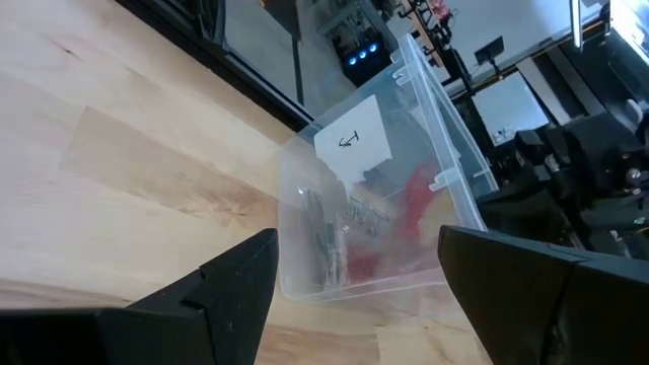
Query: what is distance between the surface at x=7, y=180 and the surface at x=394, y=237
[cm] Round it. Number only.
Result: 20
Query: Checking: how far is the surface at x=183, y=129 from my camera right now (cm)? Round it. Number only.
Result: 23
Query: Give the 3D distance separating the surface at x=242, y=73 and the surface at x=261, y=176. [cm] Round it. Number only.
Result: 10
